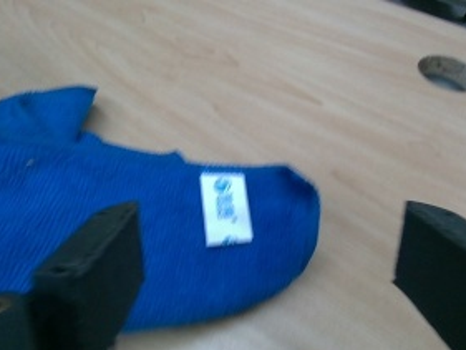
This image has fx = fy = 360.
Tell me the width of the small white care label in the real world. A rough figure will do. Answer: around 21 mm
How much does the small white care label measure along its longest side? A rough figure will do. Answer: around 35 mm
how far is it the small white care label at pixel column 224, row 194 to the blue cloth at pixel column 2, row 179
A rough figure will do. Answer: around 105 mm
